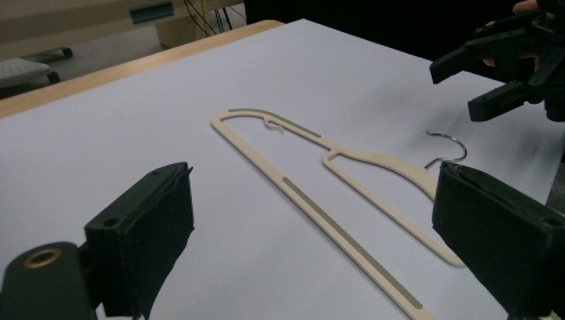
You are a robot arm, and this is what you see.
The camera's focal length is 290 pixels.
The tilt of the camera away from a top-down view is 47°.
